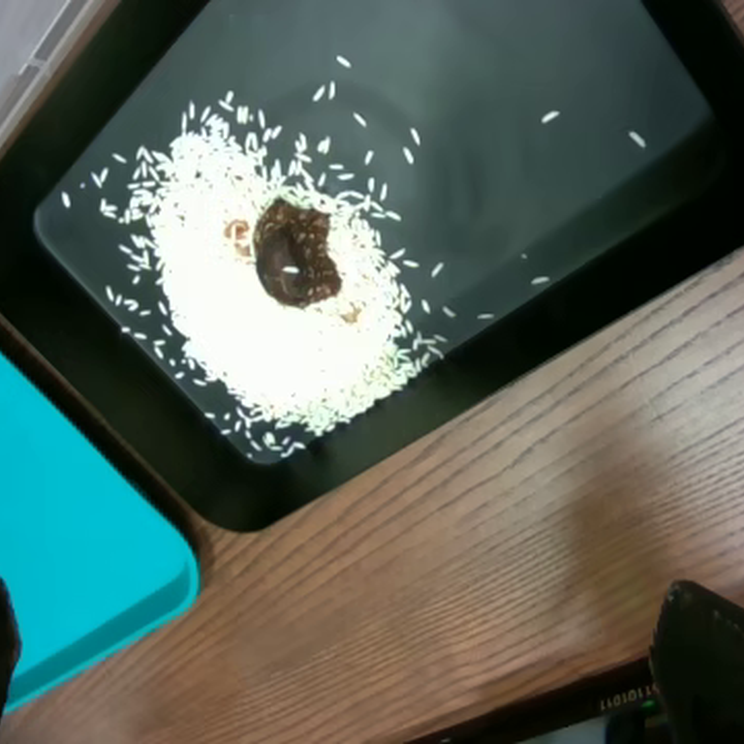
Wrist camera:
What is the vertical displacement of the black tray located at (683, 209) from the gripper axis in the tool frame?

up by 24 mm

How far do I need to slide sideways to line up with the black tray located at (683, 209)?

right by 125 mm

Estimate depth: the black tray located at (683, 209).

238 mm

